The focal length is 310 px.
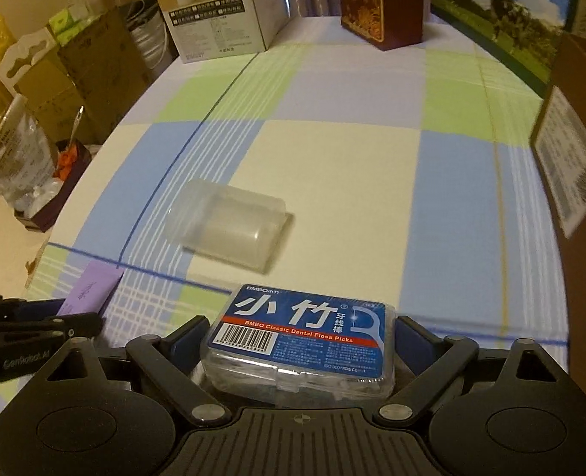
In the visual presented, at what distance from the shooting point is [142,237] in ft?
0.818

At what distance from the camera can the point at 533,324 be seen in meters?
0.155

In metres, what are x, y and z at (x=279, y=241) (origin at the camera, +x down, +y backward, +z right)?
(0.003, -0.223, -0.009)

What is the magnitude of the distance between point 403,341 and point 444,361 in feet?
0.150

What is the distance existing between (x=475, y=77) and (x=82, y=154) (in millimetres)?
961

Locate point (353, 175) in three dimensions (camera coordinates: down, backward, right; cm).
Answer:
(-4.9, -24.1, 4.7)

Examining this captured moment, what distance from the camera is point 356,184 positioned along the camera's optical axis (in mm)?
236

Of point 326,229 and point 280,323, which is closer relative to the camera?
point 280,323

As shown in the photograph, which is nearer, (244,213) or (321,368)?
(321,368)

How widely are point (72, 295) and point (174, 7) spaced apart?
371 millimetres

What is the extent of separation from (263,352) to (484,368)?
0.077m

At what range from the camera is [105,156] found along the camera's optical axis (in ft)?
1.068

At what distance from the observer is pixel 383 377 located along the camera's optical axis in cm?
10.4

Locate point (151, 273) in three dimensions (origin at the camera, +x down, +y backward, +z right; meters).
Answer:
(0.027, -0.228, -0.109)

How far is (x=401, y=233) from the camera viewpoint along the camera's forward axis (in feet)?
0.682

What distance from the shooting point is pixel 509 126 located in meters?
0.242

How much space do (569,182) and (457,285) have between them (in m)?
0.115

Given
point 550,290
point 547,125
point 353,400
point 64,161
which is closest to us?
point 353,400

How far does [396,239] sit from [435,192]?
5.3 centimetres

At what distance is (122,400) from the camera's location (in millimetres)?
55

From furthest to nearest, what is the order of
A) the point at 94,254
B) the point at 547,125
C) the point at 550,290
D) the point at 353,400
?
1. the point at 94,254
2. the point at 547,125
3. the point at 550,290
4. the point at 353,400

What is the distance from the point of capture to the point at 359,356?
0.111m
